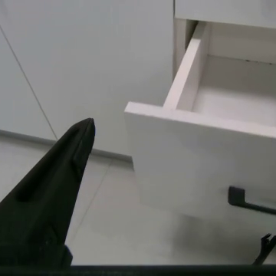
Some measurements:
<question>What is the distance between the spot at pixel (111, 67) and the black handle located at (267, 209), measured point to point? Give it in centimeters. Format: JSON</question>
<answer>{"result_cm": 41.2}</answer>
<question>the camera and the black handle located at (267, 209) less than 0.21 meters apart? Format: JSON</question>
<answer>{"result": false}</answer>
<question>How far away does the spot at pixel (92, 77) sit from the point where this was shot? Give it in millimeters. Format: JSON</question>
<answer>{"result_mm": 591}</answer>
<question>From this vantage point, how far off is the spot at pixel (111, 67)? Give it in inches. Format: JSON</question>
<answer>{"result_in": 21.7}</answer>
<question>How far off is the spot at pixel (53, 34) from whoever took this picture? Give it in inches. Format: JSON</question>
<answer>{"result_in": 21.4}</answer>
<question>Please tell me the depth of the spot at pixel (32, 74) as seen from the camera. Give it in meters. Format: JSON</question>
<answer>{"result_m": 0.655}</answer>
